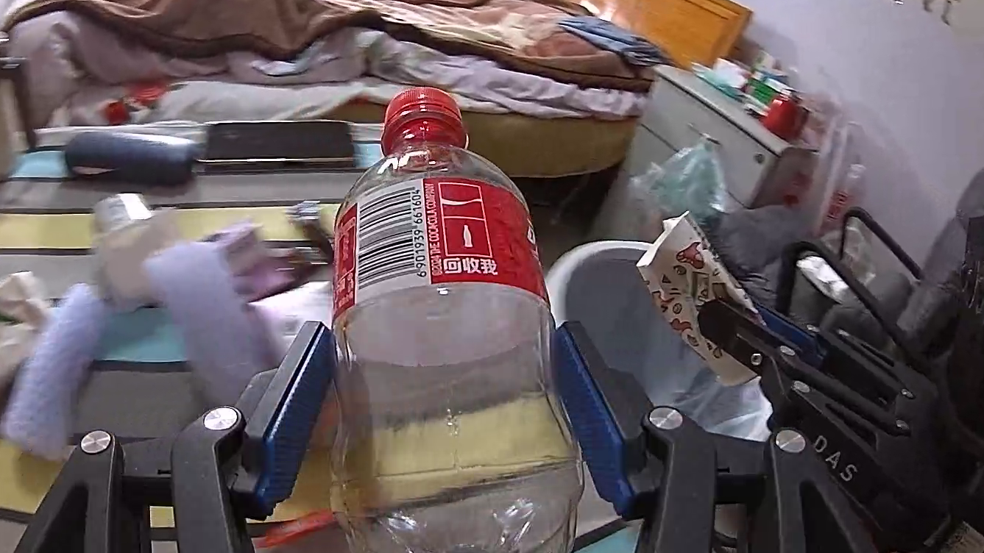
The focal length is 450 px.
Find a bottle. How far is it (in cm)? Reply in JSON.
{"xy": [456, 461], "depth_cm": 8.3}
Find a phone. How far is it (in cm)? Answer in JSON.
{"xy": [235, 145], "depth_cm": 40.2}
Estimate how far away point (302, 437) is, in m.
0.082
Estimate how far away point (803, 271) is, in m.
0.571
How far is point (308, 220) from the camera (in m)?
0.337
